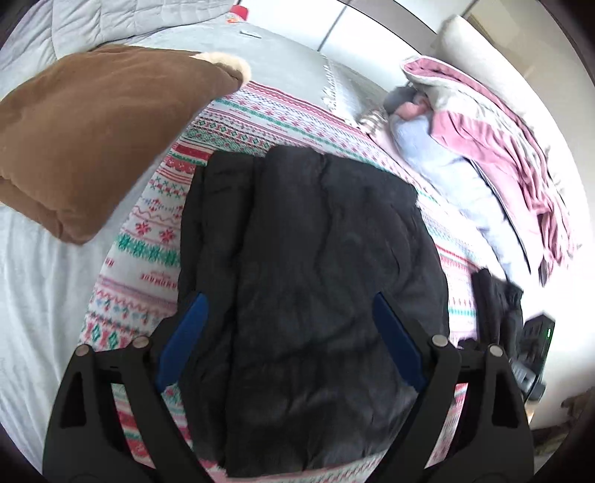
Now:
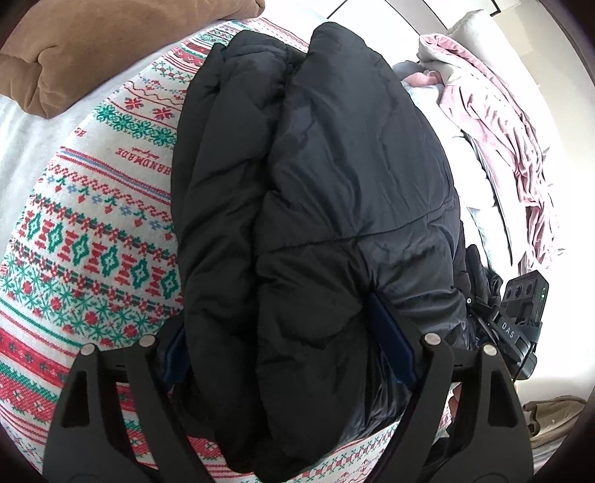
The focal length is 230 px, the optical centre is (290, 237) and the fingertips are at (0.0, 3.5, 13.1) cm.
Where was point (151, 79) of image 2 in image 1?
[152, 198]
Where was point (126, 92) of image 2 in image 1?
[135, 218]
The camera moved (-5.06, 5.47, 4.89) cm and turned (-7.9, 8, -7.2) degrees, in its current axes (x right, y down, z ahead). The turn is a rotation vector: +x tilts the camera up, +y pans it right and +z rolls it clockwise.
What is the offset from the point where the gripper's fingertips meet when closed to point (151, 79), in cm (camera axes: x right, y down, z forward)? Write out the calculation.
Same point in image 1: (152, 198)
Lens distortion: too large to triangulate
Estimated depth ≈ 14.9 cm
Right of the camera ≈ -13.2 cm
Down from the camera ≈ -15.0 cm
From the fingertips = (right, down, depth) − fingertips = (-13.2, -15.0, 14.9) − (0.0, 3.5, 13.1) = (-13.2, -18.5, 1.8) cm
Would closing now pinch that exact spot? no
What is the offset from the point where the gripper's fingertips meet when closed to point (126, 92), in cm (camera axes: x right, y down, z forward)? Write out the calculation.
Same point in image 1: (135, 218)
Lens distortion: too large to triangulate
Estimated depth ≈ 13.0 cm
Right of the camera ≈ -14.2 cm
Down from the camera ≈ -12.6 cm
From the fingertips = (right, down, depth) − fingertips = (-14.2, -12.6, 13.0) − (0.0, 3.5, 13.1) = (-14.2, -16.1, -0.1) cm
Would closing now pinch that exact spot? no
